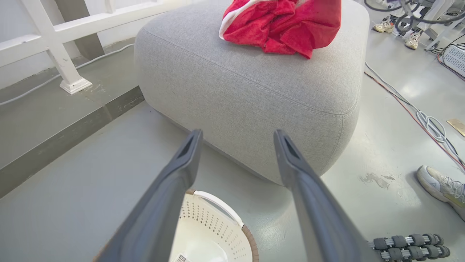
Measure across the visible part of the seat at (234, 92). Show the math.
Physical size ≈ 52.1 cm
Edge pixels: (142, 92), (360, 92)
Apparent size = 360 - 142 = 218 px
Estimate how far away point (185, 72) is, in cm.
36.4
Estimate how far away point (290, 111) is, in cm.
30.6
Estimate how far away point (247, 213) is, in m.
0.469
